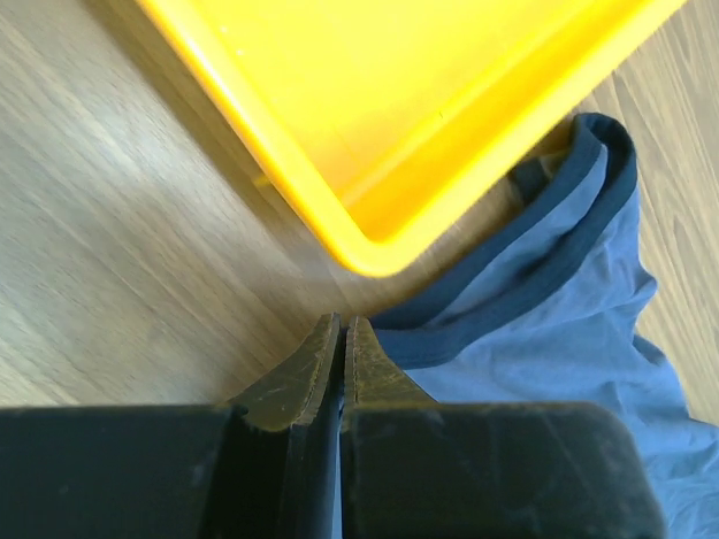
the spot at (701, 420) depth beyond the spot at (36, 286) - 0.21 m
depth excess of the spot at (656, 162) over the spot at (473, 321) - 0.08 m
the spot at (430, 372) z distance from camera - 0.24 m
